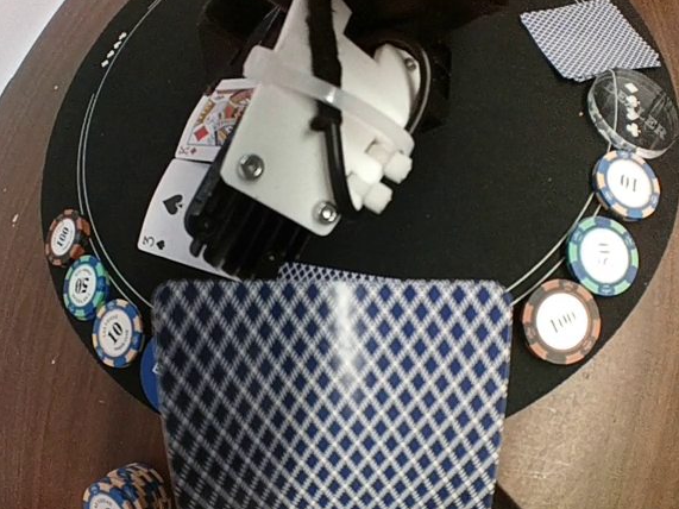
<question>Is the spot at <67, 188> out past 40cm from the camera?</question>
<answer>No.</answer>
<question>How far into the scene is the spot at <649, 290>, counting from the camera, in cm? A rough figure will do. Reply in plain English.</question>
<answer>The estimated depth of the spot at <649, 290> from the camera is 16cm.</answer>
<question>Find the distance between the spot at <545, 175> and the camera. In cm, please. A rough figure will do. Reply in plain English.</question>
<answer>The estimated depth of the spot at <545, 175> from the camera is 19cm.</answer>
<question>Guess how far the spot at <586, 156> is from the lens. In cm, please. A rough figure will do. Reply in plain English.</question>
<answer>Relative to the camera, the spot at <586, 156> sits at a depth of 19cm.</answer>
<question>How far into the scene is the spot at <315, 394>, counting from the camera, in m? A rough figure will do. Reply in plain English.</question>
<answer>The estimated depth of the spot at <315, 394> from the camera is 0.06m.</answer>
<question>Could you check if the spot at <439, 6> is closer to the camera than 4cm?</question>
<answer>No.</answer>
